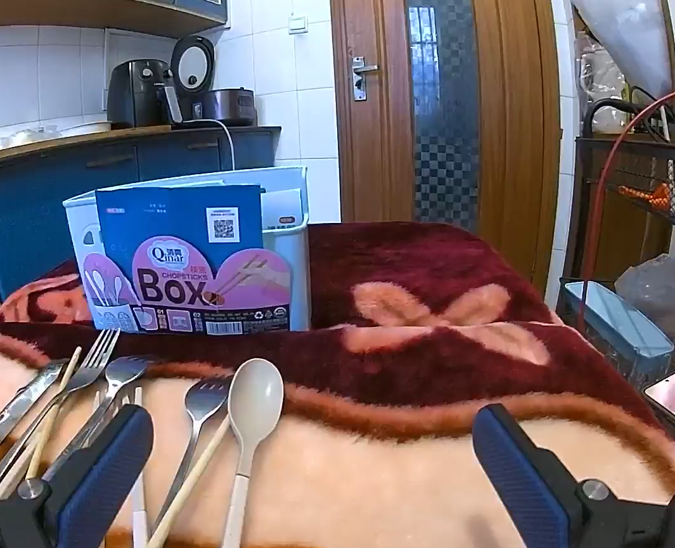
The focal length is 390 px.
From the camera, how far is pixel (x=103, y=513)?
6.4 centimetres
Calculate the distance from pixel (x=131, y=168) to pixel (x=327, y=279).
78.0 centimetres
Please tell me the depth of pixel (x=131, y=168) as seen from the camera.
87.8 centimetres
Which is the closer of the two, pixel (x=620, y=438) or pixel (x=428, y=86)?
pixel (x=620, y=438)
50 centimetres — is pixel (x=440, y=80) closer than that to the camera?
no
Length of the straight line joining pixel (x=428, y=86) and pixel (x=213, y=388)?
140.6 centimetres
